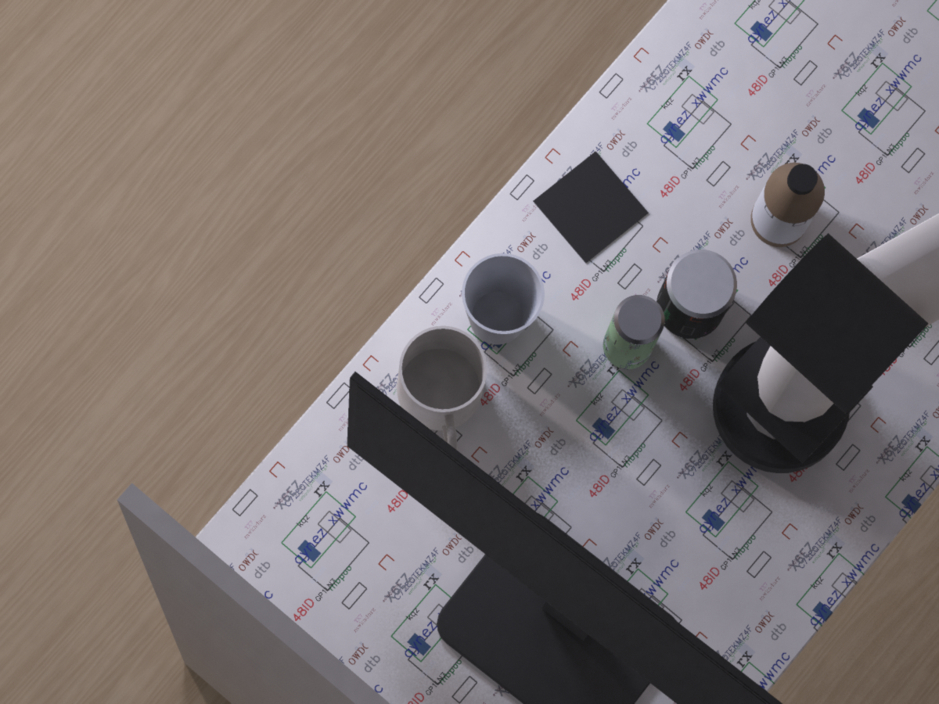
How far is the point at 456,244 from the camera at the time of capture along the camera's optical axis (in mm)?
3291

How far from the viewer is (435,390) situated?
3252mm

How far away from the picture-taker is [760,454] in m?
3.223

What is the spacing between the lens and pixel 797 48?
11.010ft

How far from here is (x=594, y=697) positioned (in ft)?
10.453

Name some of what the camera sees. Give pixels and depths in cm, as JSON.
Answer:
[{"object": "cup", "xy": [501, 297], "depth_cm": 327.7}, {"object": "can", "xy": [633, 332], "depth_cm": 314.2}]

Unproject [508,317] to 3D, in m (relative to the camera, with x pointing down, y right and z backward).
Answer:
(-0.037, 0.042, -3.273)

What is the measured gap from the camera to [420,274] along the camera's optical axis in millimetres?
4152

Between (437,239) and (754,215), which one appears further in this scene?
(437,239)

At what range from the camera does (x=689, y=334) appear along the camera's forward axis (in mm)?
3255

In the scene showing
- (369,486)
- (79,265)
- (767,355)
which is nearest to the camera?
(767,355)

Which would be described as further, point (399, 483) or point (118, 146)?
point (118, 146)

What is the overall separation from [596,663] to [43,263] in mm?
1259

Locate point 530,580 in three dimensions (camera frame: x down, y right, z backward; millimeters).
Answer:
(228, 61, -3032)

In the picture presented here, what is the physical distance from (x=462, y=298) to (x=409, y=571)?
297mm

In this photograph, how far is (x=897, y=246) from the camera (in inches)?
107.29

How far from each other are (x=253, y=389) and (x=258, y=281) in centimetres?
15.1

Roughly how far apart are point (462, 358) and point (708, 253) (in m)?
0.289
